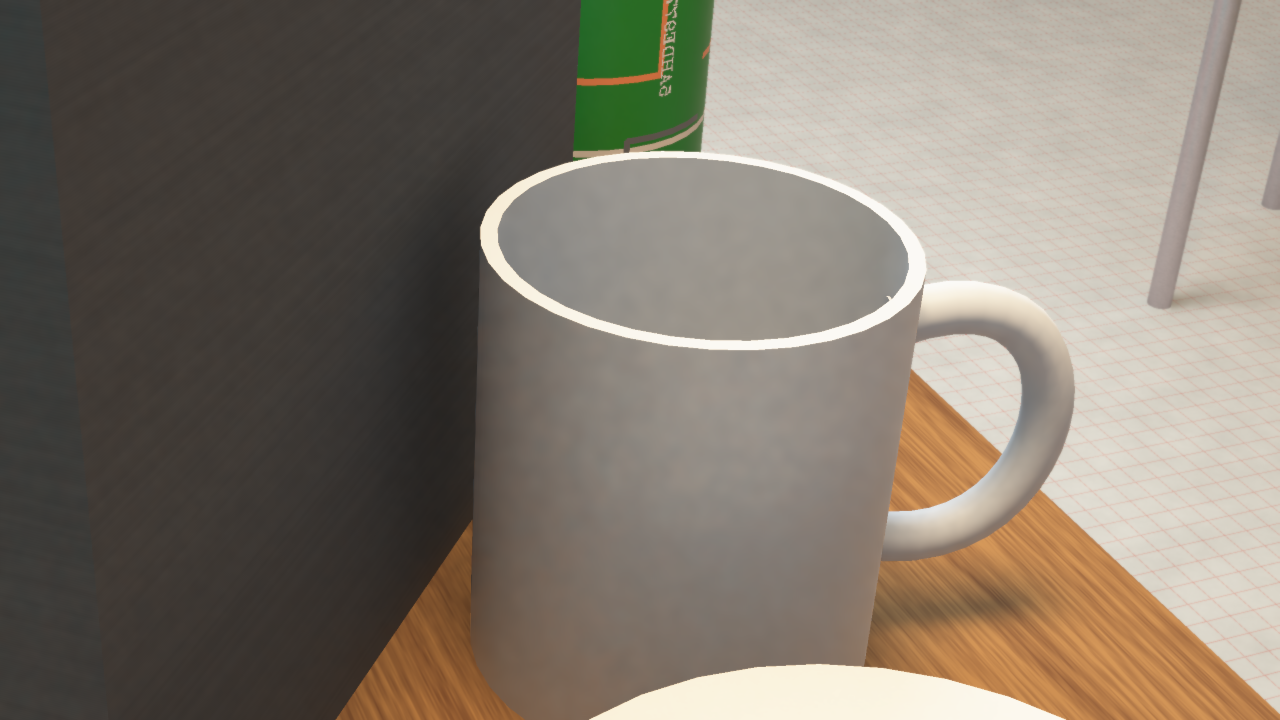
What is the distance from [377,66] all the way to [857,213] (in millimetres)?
98

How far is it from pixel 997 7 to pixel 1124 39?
222mm

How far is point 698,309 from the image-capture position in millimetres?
377

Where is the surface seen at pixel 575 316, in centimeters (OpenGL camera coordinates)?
(-1.0, 0.7, -30.2)

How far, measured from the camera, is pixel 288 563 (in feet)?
1.006

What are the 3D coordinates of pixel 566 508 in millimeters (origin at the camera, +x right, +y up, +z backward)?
(-12, -25, -319)

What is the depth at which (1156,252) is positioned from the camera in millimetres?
2334

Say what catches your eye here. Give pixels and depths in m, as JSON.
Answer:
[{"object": "mug", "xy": [710, 447], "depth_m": 0.305}]

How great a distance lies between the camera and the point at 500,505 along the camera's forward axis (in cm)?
33.2

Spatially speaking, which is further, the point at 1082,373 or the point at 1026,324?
the point at 1082,373

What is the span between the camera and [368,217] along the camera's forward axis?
1.019ft

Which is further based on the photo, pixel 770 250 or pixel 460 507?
pixel 460 507

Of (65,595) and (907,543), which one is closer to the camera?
(65,595)

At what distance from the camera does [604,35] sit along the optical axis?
45.6 centimetres

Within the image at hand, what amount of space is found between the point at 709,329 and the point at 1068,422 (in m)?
0.073

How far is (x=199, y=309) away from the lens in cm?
25.7

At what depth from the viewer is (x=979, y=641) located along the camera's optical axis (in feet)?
1.235

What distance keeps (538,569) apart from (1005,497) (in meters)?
0.096
